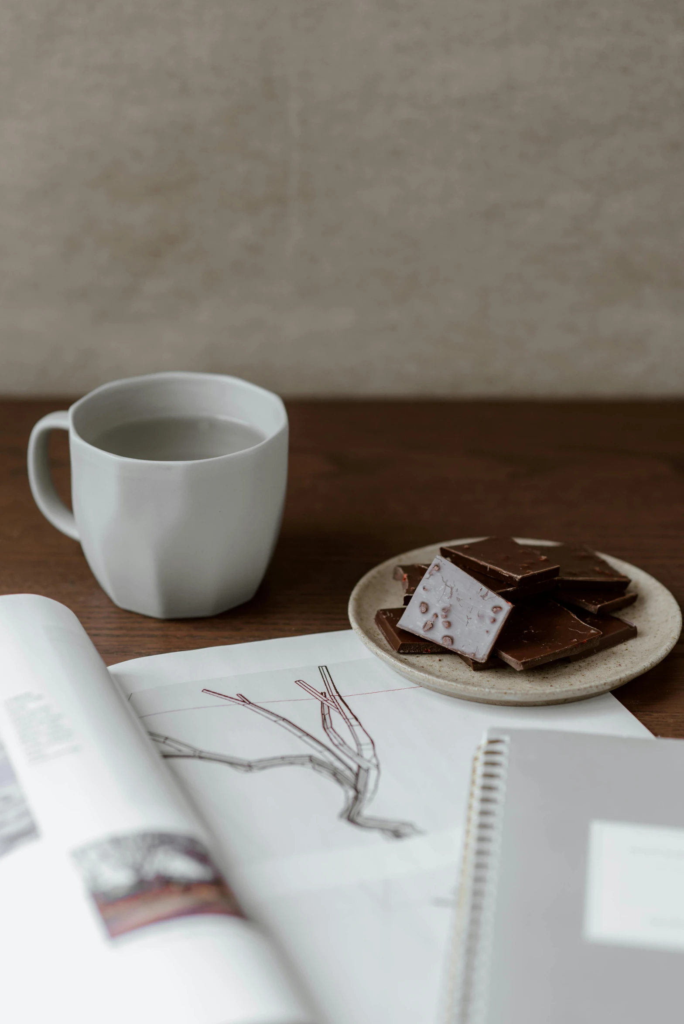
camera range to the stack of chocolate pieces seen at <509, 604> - 530 mm
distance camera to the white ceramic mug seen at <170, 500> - 555 mm
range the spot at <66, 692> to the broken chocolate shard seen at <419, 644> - 138 mm
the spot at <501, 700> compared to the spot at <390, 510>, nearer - the spot at <501, 700>
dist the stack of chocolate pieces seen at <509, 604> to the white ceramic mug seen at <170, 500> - 140 mm
